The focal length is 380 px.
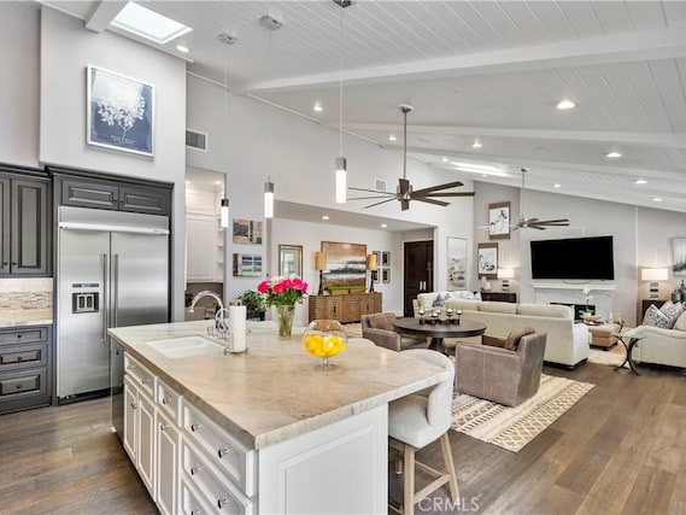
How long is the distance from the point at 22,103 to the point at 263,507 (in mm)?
4489

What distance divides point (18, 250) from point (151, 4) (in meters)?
2.72

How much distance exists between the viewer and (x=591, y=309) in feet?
29.3

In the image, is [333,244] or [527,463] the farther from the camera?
[333,244]

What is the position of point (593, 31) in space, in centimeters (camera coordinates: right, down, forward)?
(178, -160, 268)

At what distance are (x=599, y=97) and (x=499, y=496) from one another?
3489 mm

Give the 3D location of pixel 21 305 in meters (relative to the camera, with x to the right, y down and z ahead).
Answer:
(-3.38, 0.51, 4.07)

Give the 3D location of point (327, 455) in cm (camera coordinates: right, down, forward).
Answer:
(-6, 74, 142)

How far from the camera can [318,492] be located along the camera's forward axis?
1396mm

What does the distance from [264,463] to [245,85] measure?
5195 mm

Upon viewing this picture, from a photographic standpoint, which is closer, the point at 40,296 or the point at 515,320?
the point at 40,296

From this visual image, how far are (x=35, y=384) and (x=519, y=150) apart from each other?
673 centimetres

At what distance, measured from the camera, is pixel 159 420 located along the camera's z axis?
2.05 metres

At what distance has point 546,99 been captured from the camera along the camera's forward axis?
383 centimetres

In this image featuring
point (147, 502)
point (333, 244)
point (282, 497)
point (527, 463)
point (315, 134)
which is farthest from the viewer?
point (333, 244)

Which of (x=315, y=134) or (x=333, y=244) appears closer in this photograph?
(x=315, y=134)

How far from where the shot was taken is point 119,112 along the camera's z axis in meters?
4.16

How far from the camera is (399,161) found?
870 cm

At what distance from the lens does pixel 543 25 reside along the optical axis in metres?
2.75

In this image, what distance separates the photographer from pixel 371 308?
9.94 meters

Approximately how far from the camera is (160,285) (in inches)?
179

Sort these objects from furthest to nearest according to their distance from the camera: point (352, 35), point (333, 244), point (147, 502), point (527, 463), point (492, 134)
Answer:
point (333, 244), point (492, 134), point (352, 35), point (527, 463), point (147, 502)

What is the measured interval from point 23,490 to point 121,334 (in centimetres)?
106
